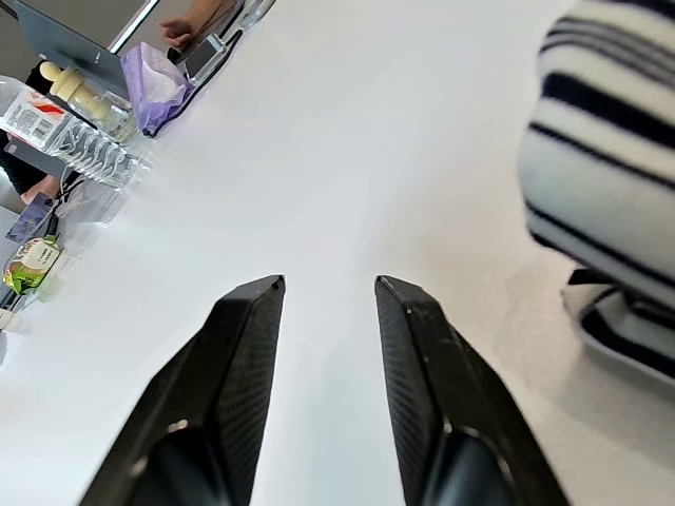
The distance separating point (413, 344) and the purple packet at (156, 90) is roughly 618 millimeters.
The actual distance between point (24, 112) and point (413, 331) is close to 601 millimeters.
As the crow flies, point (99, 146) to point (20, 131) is 89 millimeters.
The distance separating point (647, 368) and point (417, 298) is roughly 47 millimeters.
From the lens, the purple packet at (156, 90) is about 507 millimeters away.
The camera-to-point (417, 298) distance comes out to 78 millimeters.
